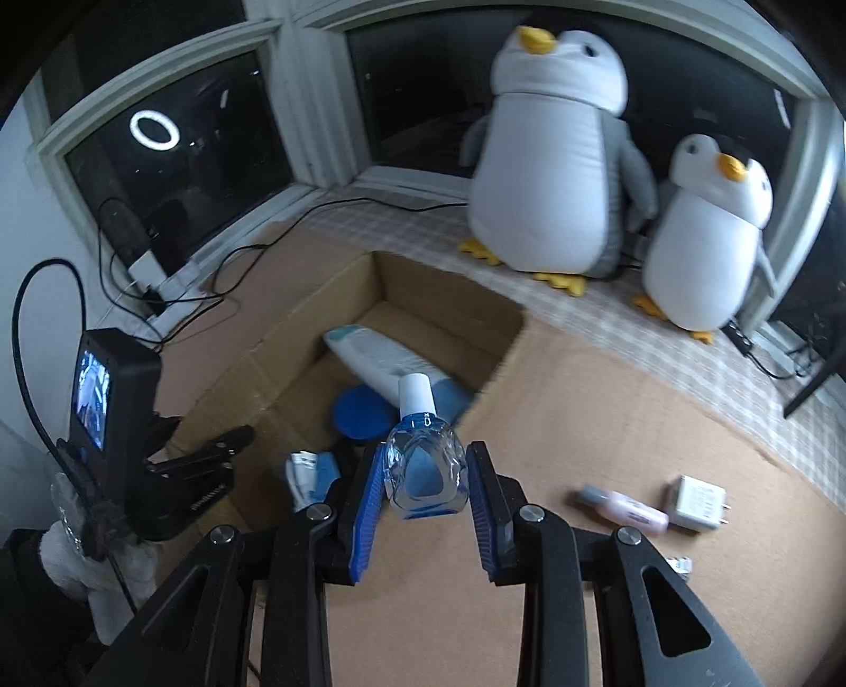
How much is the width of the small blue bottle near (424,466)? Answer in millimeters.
27 mm

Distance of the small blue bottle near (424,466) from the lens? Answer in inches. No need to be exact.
4 in

